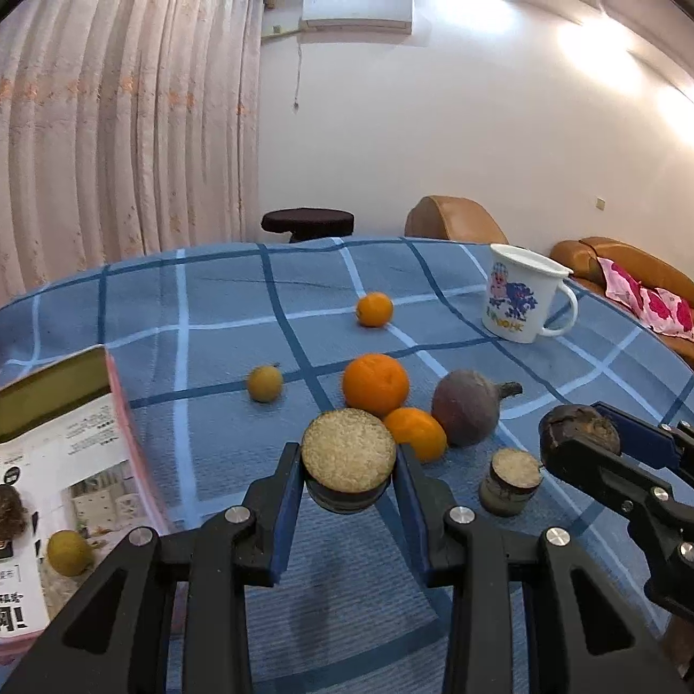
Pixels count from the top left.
**To tow the dark brown fruit @ (465, 403) over to the yellowish fruit @ (266, 379), which way should the robot drag it, right or left?**
left

**Dragging the cloth @ (186, 324) to the right in the image: toward the centre or away from the centre?**
toward the centre

**To centre the cloth @ (186, 324) in the frame, would a left or right pan of the camera help?**
left

**In the camera's image, would moving the dark brown fruit @ (465, 403) straight to the right head it toward the yellowish fruit @ (266, 379)?**
no

